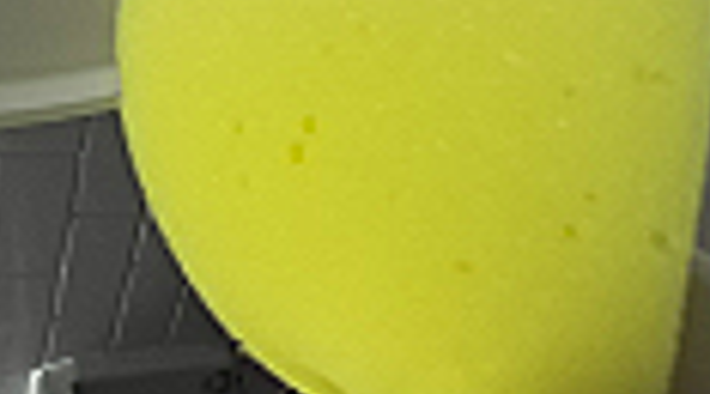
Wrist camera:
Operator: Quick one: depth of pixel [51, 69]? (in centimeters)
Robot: 22.3 centimeters.
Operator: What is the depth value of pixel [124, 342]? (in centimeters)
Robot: 74.9 centimeters.
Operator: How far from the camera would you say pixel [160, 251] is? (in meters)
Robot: 0.693 meters.
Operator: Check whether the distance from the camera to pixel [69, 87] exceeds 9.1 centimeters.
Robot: Yes.
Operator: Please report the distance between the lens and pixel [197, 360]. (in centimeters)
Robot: 82.5 centimeters.
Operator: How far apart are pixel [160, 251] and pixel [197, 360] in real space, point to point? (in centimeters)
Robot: 22.4 centimeters.
